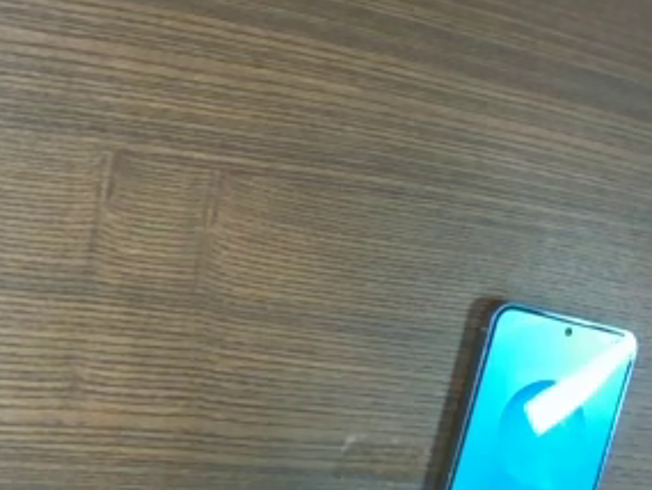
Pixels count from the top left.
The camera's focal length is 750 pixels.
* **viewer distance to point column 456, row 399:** 30 cm
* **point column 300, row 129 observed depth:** 27 cm
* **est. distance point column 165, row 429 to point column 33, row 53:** 13 cm
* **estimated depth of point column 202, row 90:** 25 cm
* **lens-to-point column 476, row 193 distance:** 29 cm
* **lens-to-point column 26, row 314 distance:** 24 cm
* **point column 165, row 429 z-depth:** 25 cm
